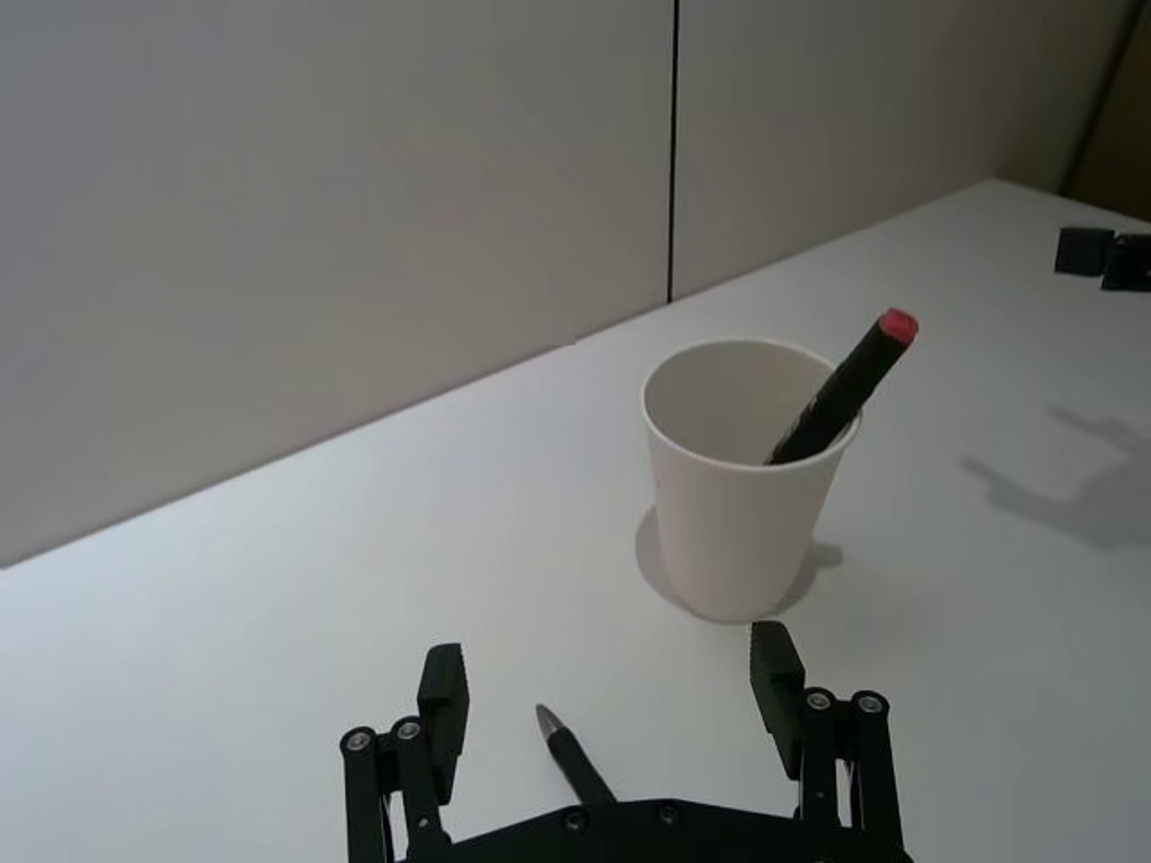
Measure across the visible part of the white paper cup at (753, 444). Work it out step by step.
Physical size ≈ 13.5 cm
Edges: (740, 341), (775, 607)
Size in pixels = √((775 − 740)² + (607 − 341)²) = 268 px
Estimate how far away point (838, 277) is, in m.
0.619
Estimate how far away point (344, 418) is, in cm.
49.0
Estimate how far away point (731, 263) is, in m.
0.621
